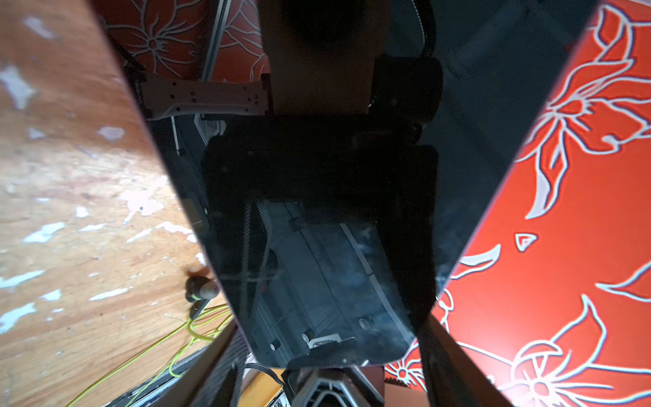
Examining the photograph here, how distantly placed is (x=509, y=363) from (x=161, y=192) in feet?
2.30

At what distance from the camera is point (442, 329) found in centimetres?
8.3

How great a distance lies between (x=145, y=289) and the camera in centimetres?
13.9

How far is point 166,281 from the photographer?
147mm

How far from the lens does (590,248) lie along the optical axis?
0.44 metres

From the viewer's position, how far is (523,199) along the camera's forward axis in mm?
486

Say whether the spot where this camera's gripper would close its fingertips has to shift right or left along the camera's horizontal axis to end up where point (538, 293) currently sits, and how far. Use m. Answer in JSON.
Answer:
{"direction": "right", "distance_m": 0.434}

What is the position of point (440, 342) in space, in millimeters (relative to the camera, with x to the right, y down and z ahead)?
(38, 46, 77)

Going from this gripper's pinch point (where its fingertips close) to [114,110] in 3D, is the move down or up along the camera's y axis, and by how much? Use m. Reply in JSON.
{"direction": "up", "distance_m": 0.078}

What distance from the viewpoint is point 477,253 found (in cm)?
52.3

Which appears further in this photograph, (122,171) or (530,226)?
(530,226)

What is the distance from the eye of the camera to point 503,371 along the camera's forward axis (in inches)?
19.73

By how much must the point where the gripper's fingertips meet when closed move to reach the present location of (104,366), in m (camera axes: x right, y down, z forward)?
(-0.154, 0.059, 0.061)

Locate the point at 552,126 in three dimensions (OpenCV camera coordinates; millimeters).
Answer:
(456, -134, 464)

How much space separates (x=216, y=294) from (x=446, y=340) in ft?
0.50

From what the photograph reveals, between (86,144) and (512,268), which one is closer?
(86,144)

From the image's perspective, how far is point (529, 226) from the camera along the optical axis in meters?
0.48

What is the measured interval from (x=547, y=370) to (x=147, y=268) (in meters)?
0.71

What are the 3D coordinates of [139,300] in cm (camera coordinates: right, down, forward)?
(-11.7, 6.0, 14.0)

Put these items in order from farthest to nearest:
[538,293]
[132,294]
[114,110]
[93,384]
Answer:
1. [538,293]
2. [93,384]
3. [132,294]
4. [114,110]

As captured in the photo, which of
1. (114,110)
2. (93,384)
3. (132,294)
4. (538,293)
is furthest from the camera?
(538,293)

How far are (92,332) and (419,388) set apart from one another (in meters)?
0.73

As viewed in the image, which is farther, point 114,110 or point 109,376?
point 109,376

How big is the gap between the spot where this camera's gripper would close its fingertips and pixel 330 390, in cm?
11.8

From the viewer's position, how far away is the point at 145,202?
0.343ft

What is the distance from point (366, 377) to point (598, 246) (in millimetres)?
540
